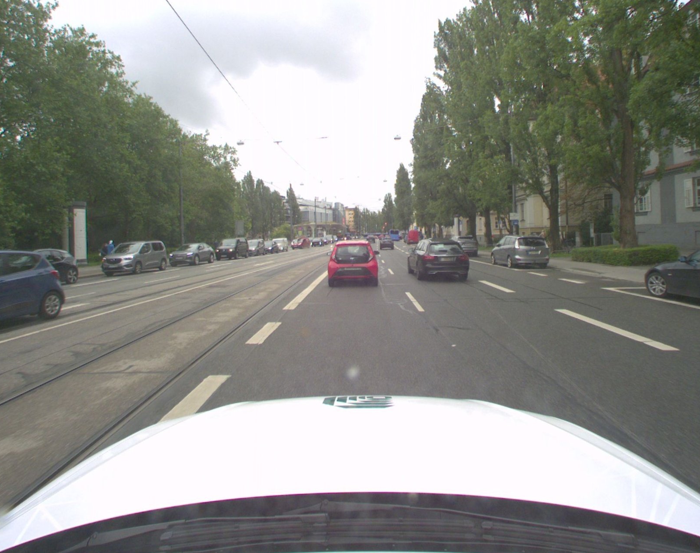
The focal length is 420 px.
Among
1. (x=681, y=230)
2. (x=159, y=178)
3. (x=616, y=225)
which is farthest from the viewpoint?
(x=159, y=178)

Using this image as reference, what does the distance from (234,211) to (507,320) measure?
222 ft

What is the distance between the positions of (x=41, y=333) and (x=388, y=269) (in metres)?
15.0

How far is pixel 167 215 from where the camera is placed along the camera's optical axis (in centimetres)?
4047

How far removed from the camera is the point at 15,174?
82.9ft

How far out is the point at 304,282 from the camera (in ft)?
48.6

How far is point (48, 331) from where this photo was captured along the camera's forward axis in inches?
296

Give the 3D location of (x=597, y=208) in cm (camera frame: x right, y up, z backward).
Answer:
(2529, 696, -4263)

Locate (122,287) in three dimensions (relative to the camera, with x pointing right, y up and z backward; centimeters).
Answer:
(-816, -34, -1530)

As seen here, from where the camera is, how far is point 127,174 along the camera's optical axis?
31.4 metres

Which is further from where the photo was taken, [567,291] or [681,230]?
[681,230]

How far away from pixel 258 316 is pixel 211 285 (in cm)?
685

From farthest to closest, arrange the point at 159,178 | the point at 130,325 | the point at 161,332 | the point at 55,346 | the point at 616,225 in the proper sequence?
the point at 159,178 > the point at 616,225 > the point at 130,325 > the point at 161,332 > the point at 55,346

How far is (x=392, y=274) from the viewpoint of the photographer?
56.8 ft

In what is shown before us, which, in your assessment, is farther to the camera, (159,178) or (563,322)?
(159,178)

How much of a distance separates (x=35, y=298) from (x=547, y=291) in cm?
1223

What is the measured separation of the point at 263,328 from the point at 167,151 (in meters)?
44.0

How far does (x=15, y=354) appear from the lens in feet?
19.4

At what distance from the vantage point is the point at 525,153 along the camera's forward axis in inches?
1120

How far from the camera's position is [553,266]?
2003cm

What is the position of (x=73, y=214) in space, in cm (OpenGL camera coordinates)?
(-1884, 423, -2851)

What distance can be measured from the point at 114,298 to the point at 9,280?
414 cm
